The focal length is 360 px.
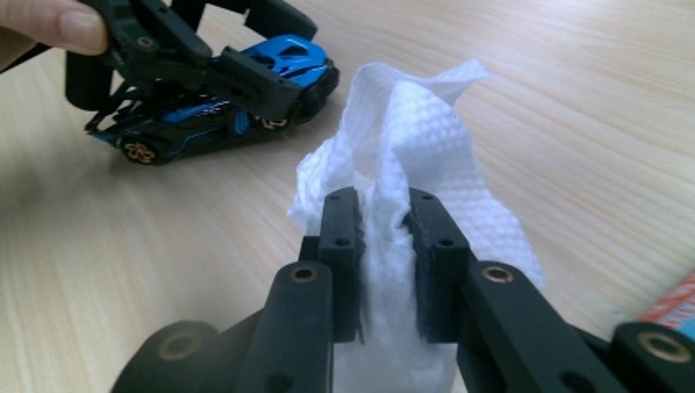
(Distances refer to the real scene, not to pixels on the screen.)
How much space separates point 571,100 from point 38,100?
41.4 cm

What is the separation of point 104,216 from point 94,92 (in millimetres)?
74

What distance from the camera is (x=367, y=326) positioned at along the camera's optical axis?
82 mm

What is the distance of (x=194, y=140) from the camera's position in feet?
0.701

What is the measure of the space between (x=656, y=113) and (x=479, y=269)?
177mm

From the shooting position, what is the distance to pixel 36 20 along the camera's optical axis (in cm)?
13.9

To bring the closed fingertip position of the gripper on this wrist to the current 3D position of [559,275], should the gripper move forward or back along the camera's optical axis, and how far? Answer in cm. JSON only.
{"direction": "forward", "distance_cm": 2.9}

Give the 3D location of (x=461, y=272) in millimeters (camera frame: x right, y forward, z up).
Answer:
(23, 72, -16)

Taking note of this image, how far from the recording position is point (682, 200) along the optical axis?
0.149 m

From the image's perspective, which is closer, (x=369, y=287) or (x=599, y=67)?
(x=369, y=287)

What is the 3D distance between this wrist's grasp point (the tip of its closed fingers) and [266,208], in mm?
93

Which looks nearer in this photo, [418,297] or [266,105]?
[418,297]

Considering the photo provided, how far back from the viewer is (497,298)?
61 millimetres

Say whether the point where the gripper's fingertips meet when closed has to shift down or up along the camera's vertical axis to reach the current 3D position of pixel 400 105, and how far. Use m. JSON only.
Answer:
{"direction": "up", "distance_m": 0.031}

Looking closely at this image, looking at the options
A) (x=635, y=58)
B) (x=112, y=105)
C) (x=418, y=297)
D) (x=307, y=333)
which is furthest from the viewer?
(x=112, y=105)

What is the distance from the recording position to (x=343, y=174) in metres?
0.105

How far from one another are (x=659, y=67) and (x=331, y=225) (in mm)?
222

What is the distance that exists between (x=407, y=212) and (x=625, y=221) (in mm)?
118

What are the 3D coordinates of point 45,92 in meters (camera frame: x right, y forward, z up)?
(-0.272, 0.319, 0.093)

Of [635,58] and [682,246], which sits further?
[635,58]

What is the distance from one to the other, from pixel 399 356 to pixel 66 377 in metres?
0.160

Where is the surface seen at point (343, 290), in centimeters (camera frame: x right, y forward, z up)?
(-0.1, 7.3, -1.9)

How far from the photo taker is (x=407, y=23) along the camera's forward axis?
26.8 cm

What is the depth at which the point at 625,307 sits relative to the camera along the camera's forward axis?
0.130 meters

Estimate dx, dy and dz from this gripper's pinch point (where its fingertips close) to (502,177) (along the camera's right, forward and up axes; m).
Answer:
(0.067, 0.060, 0.015)

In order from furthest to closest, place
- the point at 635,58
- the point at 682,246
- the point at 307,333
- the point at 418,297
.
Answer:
the point at 635,58 > the point at 682,246 > the point at 418,297 > the point at 307,333

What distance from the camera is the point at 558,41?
0.732 ft
